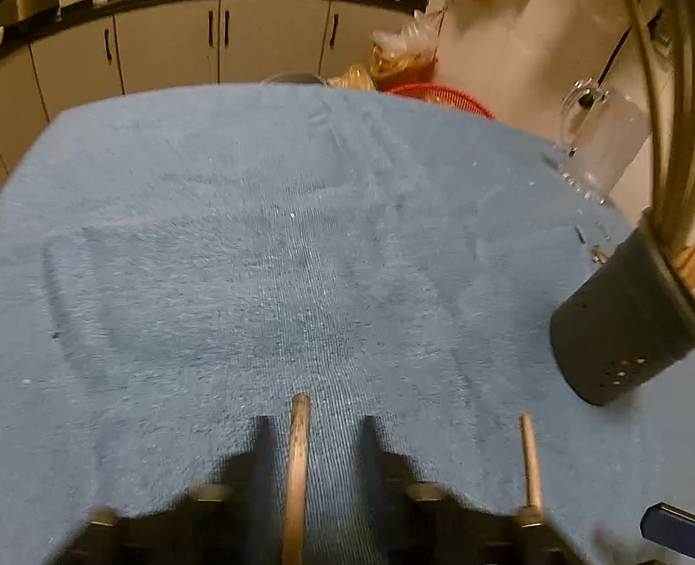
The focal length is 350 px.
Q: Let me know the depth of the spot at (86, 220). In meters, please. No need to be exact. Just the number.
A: 0.17
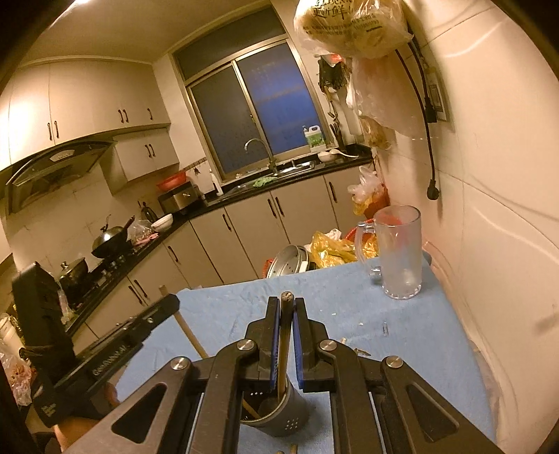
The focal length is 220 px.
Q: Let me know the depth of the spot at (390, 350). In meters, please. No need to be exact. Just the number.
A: 0.26
